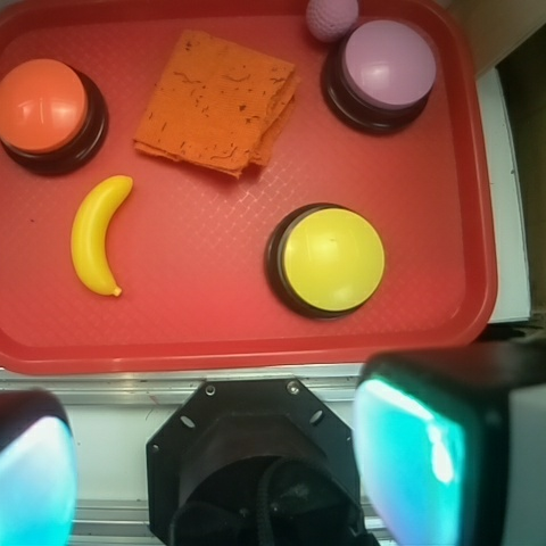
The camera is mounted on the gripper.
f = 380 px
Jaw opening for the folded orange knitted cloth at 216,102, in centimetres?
I'd say 10 centimetres.
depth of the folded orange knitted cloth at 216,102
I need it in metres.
Roughly 0.27 metres.
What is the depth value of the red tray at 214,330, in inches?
Depth: 11 inches.
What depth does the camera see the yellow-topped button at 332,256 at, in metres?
That's 0.26 metres.
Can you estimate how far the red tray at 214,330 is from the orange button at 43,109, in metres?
About 0.20 metres.
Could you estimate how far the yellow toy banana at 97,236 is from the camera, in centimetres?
27 centimetres from the camera.
